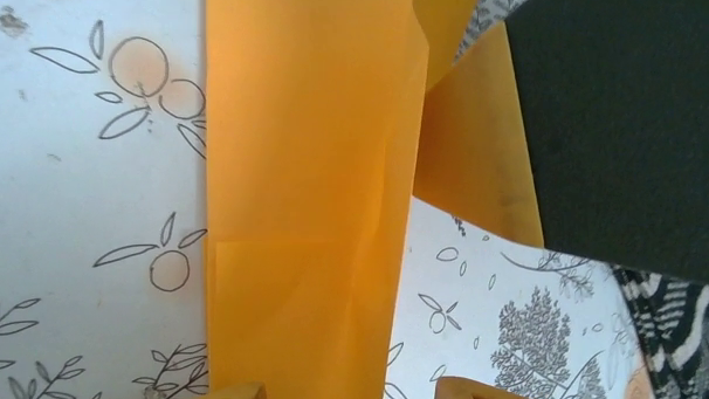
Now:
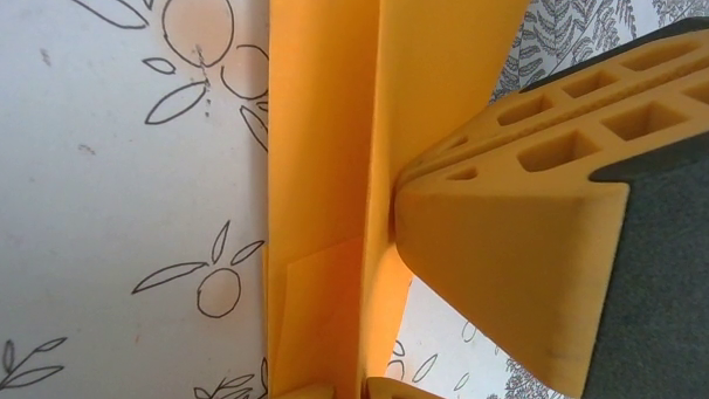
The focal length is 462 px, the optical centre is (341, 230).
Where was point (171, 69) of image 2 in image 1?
[118, 99]
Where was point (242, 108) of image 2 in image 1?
[179, 125]
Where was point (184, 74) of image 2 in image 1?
[129, 102]
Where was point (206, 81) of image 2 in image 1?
[147, 107]
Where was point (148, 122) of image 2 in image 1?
[101, 137]
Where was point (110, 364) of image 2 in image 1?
[77, 323]
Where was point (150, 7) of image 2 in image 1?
[100, 58]
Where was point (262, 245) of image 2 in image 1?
[206, 233]
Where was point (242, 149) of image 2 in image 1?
[182, 156]
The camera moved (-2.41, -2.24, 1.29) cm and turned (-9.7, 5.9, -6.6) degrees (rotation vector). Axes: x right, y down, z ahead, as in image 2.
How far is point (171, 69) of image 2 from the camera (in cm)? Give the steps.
Match in image 1: (118, 99)
Lens distortion: small
Without the rotation = (118, 99) rotated by (9.7, -5.9, 6.6) degrees = (61, -34)
Disparity in x = 61 - 171 = -110 px
Pixels from centre = 61 - 341 = -280 px
Depth = (focal length · move right - pixels from centre · move ahead) / disparity = (462 · (-2.41) - (-280) · 1.29) / (-110) = (-1113.42 - (-361.2)) / (-110) = -752.22 / (-110) = 6.8 cm
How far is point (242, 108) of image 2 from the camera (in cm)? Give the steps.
Match in image 1: (179, 125)
Lens distortion: small
Without the rotation = (179, 125) rotated by (9.7, -5.9, 6.6) degrees = (131, 9)
Disparity in x = 131 - 242 = -111 px
Pixels from centre = 131 - 341 = -210 px
Depth = (focal length · move right - pixels from centre · move ahead) / disparity = (462 · (-2.41) - (-210) · 1.29) / (-111) = (-1113.42 - (-270.9)) / (-111) = -842.52 / (-111) = 7.6 cm
